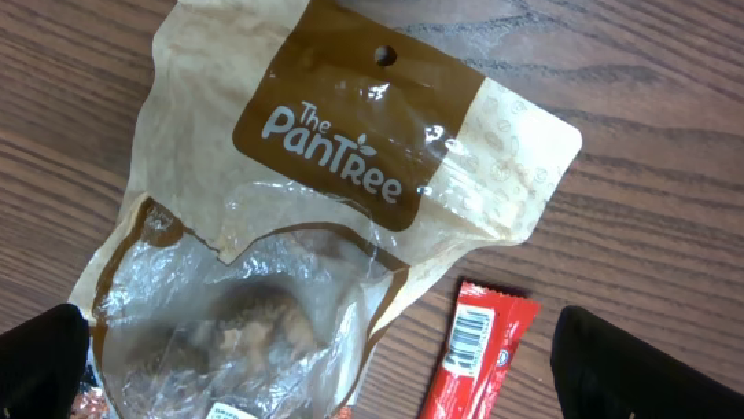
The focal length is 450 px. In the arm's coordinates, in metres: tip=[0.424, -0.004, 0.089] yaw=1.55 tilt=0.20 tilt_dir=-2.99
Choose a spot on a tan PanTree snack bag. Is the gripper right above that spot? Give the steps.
Tan PanTree snack bag: at (342, 162)
Spot straight below the gripper: (318, 219)
Error right in the picture: about 0.008 m
Error up in the picture: about 0.020 m
Picture right, in the arm's axes = (cos(yaw), sin(yaw)) = (cos(1.55), sin(1.55)) = (0.021, 1.000)
Picture up, in the arm's axes = (-sin(yaw), cos(yaw)) = (-1.000, 0.021)
Move = error right * picture right + error up * picture up = 0.008 * (0.021, 1.000) + 0.020 * (-1.000, 0.021) = (-0.020, 0.008) m
Target = tip + move = (0.424, -0.004) + (-0.020, 0.008) = (0.404, 0.004) m
Length of the move = sqrt((-0.020)^2 + 0.008^2) = 0.022 m
Lined up (within 0.02 m)? 0.022 >= 0.02, so no
